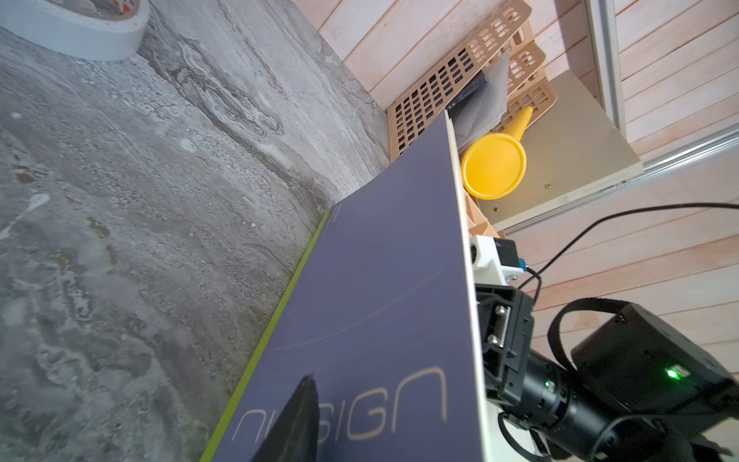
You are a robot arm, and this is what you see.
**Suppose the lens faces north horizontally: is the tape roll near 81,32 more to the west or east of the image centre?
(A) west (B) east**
(A) west

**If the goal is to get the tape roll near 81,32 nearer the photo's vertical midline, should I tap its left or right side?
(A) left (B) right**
(A) left

